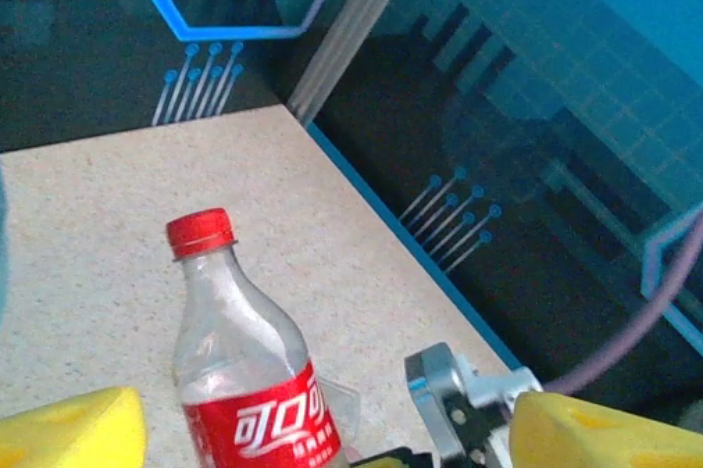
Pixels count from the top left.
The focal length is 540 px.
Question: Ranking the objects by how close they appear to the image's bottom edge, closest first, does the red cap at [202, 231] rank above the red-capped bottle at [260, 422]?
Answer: no

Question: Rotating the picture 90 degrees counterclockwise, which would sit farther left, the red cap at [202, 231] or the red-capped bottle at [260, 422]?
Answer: the red cap

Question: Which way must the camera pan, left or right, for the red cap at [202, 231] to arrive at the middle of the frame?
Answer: left

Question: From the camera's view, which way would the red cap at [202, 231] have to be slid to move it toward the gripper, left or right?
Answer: right

